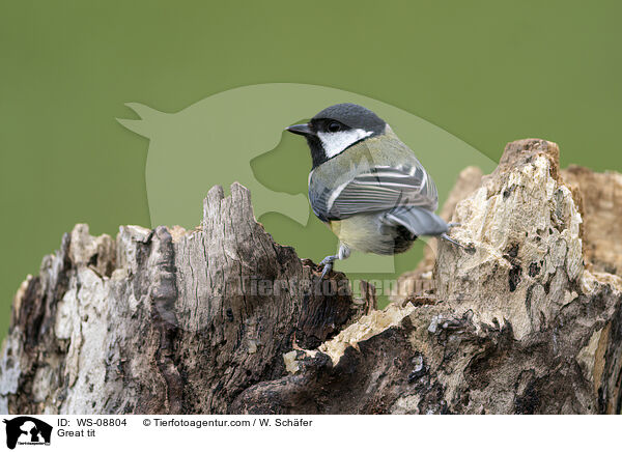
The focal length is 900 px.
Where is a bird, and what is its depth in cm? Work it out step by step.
Position in the image: (368, 184)
Opposite edges: (320, 111), (410, 246)
Apparent size = √((410 − 320)² + (246 − 111)²) = 162 px
True size ≈ 6.6 cm
Depth = focal length × true size / apparent size = 900 × 6.6 / 162 = 36.7 cm
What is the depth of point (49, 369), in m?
0.420
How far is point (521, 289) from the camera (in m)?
0.352
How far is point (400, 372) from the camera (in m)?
0.343
